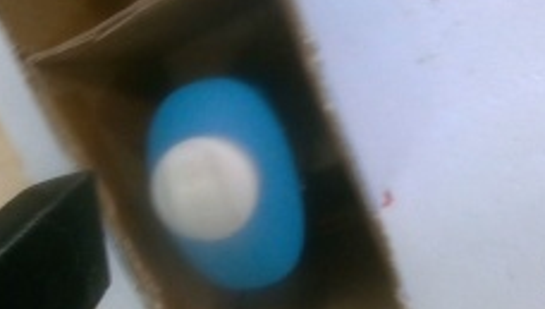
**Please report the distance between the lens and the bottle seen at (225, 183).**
Around 0.163 m.

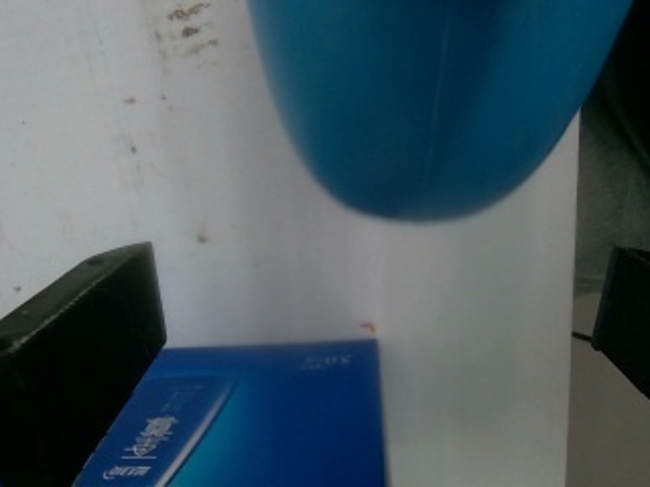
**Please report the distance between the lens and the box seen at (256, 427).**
Around 0.241 m.

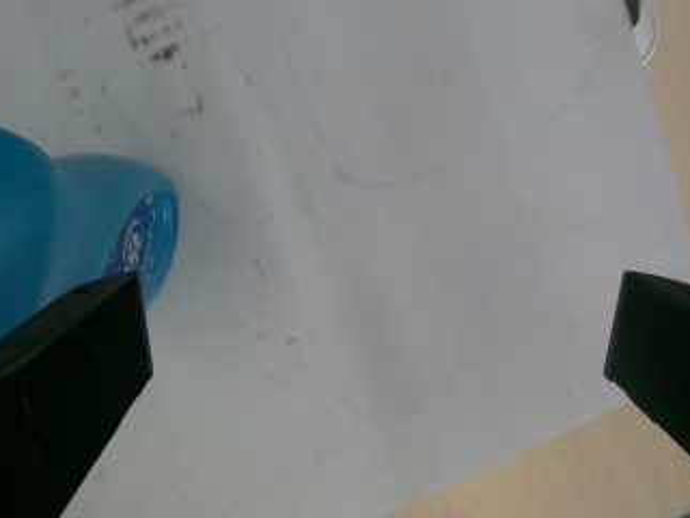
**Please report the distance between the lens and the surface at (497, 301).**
Around 0.292 m.

